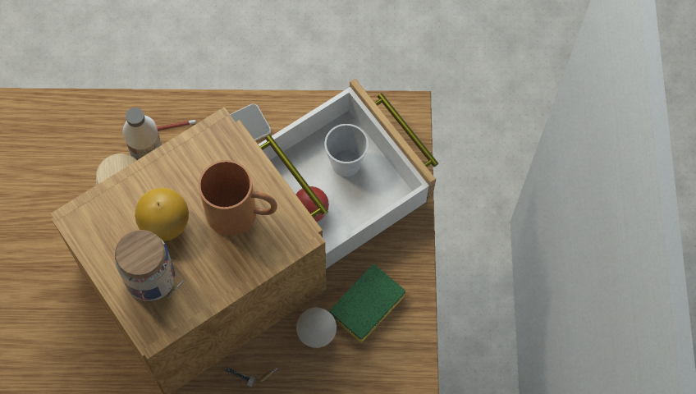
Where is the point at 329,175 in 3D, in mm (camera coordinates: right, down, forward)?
(-33, -38, 2154)

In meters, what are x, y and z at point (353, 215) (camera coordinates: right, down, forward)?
(0.009, 0.032, 2.125)

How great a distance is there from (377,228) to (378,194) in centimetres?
7.7

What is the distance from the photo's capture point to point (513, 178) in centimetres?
291.3

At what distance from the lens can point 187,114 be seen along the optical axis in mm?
2218

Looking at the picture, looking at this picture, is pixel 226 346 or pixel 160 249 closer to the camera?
pixel 160 249

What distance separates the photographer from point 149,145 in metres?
2.071

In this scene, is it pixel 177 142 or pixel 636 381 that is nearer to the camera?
pixel 636 381

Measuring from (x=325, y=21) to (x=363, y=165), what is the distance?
3.257 feet

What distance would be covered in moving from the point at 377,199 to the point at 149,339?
1.688ft

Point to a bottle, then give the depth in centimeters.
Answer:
(140, 133), 204.0 centimeters

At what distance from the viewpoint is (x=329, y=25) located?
3070 mm

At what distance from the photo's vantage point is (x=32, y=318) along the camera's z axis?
2.067 meters

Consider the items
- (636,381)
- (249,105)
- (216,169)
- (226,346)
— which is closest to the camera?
(636,381)

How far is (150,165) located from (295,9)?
49.15 inches

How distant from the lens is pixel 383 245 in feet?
6.972

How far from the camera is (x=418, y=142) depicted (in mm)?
2127

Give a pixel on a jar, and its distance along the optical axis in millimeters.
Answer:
(144, 265), 1741 millimeters

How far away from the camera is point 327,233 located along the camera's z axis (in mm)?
2112
